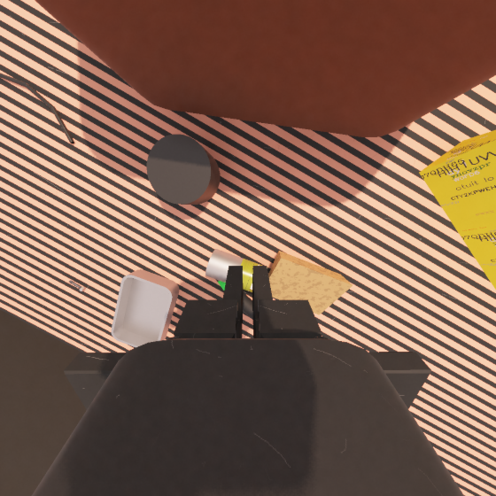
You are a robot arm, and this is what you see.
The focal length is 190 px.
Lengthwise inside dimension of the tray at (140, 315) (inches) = 2.8
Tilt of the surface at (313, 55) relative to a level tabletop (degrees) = 90
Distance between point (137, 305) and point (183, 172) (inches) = 5.8
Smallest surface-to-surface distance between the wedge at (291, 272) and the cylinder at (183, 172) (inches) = 3.1
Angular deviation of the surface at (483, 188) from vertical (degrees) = 30
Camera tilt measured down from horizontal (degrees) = 77
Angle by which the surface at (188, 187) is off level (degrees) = 0
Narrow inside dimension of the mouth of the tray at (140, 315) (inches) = 1.8
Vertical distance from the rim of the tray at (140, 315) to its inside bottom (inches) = 0.5
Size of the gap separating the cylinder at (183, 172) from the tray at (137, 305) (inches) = 3.1
